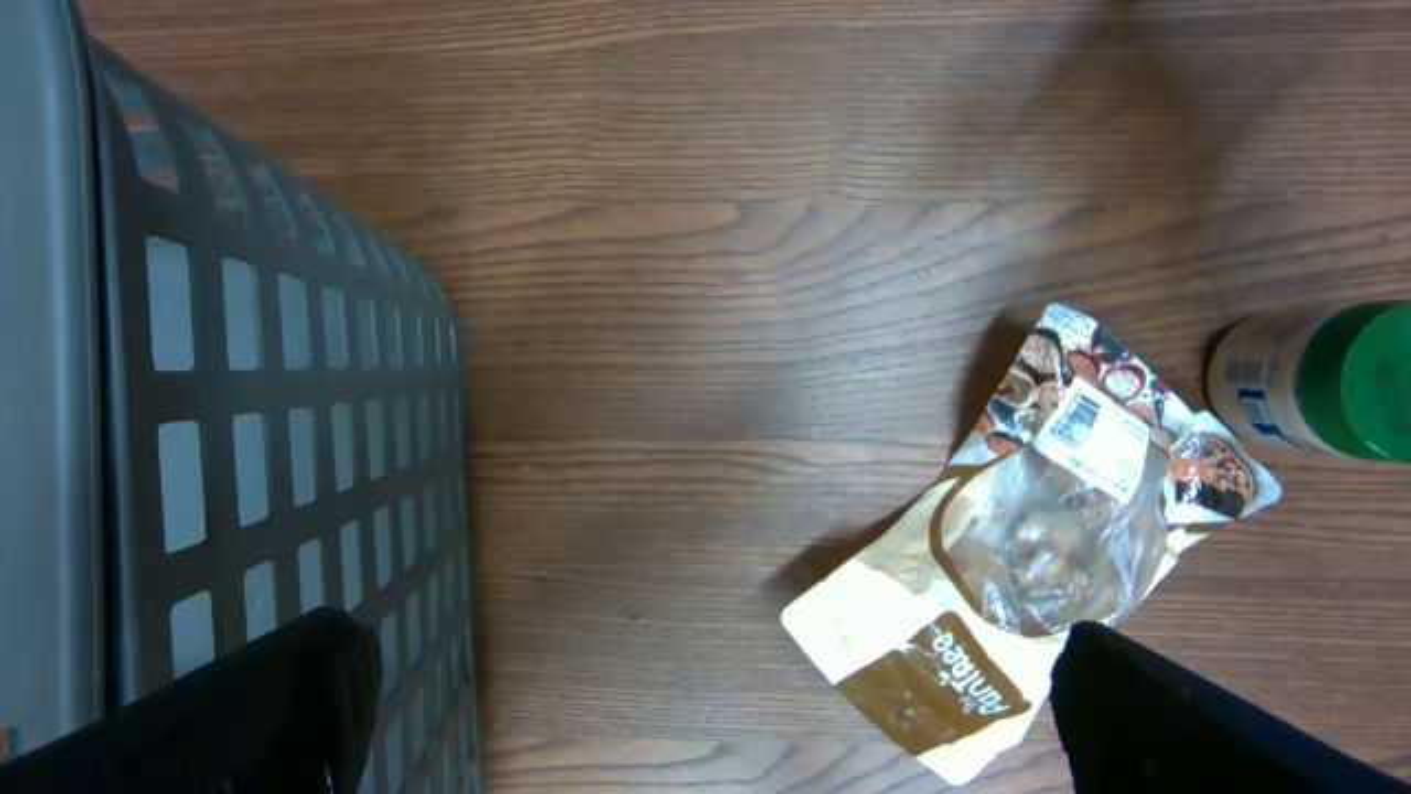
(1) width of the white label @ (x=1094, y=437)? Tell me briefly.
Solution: Around 1.9 inches, I'd say.
